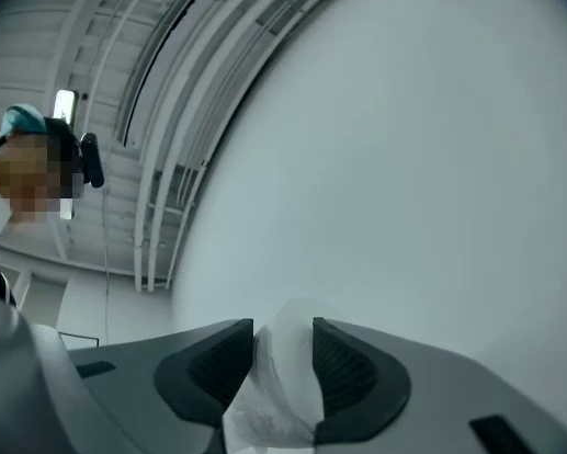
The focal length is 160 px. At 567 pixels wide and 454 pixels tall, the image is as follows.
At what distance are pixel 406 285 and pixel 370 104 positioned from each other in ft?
1.171

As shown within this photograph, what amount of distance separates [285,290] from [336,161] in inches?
11.79

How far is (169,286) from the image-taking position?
2019mm

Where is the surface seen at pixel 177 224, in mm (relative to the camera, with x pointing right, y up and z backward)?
(-1258, 42, -1764)

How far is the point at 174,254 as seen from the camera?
164.1 cm

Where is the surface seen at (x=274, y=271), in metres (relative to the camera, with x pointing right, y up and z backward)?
(-0.022, -0.109, -0.397)

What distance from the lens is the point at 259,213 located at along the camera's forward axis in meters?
0.516

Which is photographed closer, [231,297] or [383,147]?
[383,147]

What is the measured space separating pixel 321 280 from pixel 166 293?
2520 mm

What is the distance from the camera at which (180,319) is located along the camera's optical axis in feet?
4.034

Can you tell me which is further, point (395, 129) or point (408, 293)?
point (395, 129)

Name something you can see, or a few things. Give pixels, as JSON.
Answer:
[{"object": "soft roll", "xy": [284, 378]}]

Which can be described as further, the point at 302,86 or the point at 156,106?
the point at 156,106

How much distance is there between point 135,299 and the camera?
157.4cm

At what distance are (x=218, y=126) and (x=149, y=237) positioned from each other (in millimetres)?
1325

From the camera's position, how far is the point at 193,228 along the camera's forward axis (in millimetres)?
1379

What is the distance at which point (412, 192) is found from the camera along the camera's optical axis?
206mm

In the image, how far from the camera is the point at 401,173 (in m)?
0.223
